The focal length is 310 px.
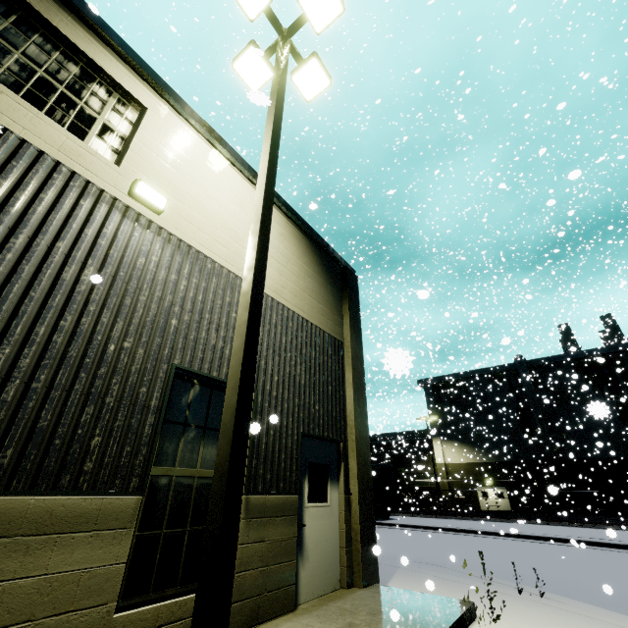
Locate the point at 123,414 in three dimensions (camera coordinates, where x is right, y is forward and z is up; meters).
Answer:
(-2.17, 3.56, -1.14)

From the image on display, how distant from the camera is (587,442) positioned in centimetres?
3228

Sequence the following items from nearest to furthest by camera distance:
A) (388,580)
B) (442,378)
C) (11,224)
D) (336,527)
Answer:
(11,224), (336,527), (388,580), (442,378)

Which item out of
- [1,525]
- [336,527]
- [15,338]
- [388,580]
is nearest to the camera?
[1,525]

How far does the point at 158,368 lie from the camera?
4.05 meters

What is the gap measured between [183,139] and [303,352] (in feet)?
15.1

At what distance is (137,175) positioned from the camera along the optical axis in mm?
4625

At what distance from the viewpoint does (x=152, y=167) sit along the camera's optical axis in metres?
4.89

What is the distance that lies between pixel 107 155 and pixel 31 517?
442cm

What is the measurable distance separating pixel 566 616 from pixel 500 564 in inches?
247

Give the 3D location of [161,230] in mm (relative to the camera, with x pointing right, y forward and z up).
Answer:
(-2278, 4688, 1252)

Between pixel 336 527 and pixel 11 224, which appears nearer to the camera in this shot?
pixel 11 224

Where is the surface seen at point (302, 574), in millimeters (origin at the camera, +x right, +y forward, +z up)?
(-186, 5176, -4294)

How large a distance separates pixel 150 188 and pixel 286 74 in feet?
10.7

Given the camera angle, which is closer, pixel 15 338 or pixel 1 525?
pixel 1 525

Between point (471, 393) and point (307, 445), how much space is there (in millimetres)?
40641

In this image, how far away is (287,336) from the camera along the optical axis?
643 centimetres

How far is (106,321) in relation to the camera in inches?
146

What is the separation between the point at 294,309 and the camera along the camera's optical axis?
6930mm

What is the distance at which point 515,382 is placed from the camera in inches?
1485

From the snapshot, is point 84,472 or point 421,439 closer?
point 84,472

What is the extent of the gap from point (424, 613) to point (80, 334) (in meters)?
6.08

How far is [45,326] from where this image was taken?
10.5 ft
